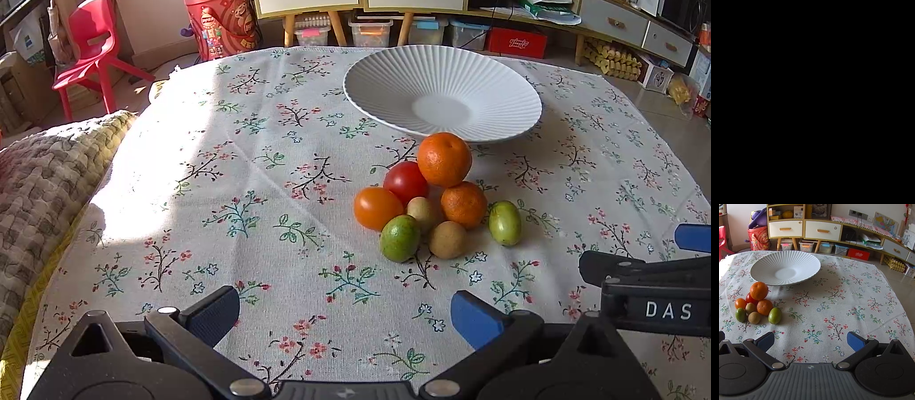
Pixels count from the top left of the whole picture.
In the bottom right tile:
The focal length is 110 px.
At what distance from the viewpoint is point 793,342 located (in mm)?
196

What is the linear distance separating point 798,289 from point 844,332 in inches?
6.37

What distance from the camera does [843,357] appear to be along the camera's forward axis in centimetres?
18.5

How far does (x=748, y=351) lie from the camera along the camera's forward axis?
0.215 ft

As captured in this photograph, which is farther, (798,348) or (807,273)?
(807,273)

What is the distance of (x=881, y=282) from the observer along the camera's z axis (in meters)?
0.385

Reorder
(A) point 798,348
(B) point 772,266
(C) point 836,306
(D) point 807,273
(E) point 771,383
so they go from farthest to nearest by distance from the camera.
(B) point 772,266
(D) point 807,273
(C) point 836,306
(A) point 798,348
(E) point 771,383

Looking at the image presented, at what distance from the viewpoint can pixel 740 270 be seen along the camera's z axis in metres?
0.342

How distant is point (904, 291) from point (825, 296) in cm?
126.8

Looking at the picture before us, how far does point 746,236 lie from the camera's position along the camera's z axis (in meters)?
1.163

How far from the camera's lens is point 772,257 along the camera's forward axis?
0.351 meters

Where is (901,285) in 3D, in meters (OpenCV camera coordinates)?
(1.066, -0.217, 1.099)

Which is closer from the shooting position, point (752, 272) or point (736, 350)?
point (736, 350)

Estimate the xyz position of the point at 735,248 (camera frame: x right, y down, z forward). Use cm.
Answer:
(-122.9, -84.9, 123.0)

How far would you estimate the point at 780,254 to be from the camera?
364 millimetres

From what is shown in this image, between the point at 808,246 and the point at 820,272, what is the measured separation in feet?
3.160

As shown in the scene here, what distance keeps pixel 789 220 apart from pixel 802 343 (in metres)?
1.168
